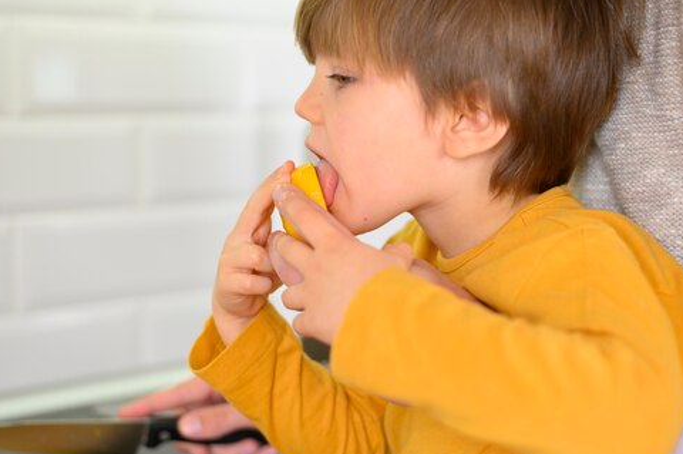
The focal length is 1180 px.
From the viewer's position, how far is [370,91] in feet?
2.89

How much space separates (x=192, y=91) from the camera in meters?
1.42

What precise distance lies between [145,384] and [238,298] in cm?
47

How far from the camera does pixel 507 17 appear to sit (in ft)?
2.79

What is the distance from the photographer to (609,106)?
36.1 inches

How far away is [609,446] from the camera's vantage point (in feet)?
2.16

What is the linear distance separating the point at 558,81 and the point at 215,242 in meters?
0.69

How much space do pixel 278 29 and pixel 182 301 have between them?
36 centimetres

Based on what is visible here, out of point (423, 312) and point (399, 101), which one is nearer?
point (423, 312)

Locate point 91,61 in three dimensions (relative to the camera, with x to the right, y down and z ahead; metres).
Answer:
(-0.28, -0.19, 1.33)

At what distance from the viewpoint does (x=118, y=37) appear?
1347 millimetres

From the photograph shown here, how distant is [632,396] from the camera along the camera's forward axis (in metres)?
0.66

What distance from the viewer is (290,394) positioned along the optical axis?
1.02 m

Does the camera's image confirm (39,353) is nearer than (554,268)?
No

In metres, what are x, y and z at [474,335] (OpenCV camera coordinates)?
(0.08, 0.06, 0.68)

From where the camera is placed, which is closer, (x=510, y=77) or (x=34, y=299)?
(x=510, y=77)

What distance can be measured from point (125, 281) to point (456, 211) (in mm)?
594

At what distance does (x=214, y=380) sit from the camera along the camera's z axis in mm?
1009

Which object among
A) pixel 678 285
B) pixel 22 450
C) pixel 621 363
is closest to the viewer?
pixel 621 363

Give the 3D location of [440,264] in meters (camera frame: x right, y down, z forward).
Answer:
(0.08, 0.03, 0.94)

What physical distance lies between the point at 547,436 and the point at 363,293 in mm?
142

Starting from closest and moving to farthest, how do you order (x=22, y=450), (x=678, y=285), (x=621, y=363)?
(x=621, y=363) → (x=678, y=285) → (x=22, y=450)

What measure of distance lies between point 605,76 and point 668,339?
27 cm
